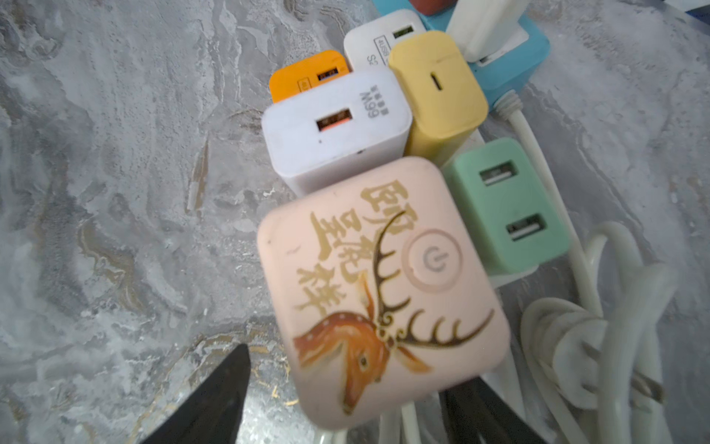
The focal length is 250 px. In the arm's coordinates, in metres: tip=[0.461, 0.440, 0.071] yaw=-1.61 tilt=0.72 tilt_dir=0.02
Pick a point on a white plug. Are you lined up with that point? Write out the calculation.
White plug: at (336, 130)
Spot straight below the gripper: (347, 360)
Offset right in the picture ≈ -0.003 m
Offset up in the picture ≈ 0.074 m
Picture right, in the arm's axes = (cos(yaw), sin(yaw)) = (cos(-1.61), sin(-1.61)) = (-0.039, -0.999)
Picture up, in the arm's axes = (-sin(yaw), cos(yaw)) = (0.999, -0.039)
Move = offset right · picture right + offset up · picture up = -0.003 · (-0.039, -0.999) + 0.074 · (0.999, -0.039) = (0.074, 0.000) m
New position = tip + move = (0.461, 0.440) + (0.074, 0.000) = (0.535, 0.440) m
Length of the move = √(0.074² + 0.000²) = 0.074 m
Lined up (within 0.02 m)? 0.074 ≥ 0.02, so no
